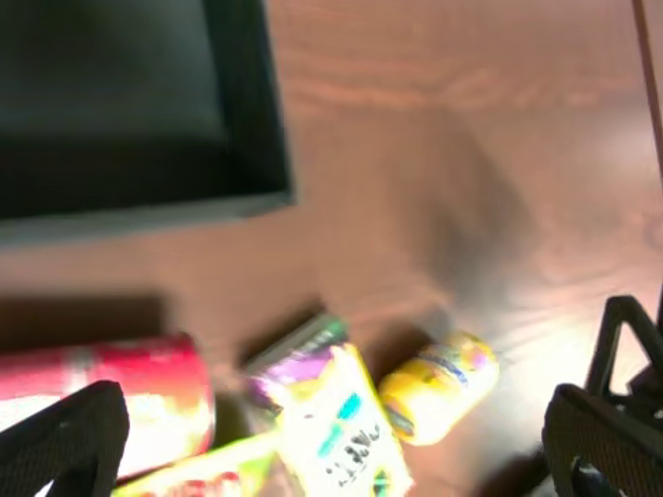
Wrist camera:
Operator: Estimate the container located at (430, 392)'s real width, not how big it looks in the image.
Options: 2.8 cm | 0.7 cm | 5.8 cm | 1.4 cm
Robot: 5.8 cm
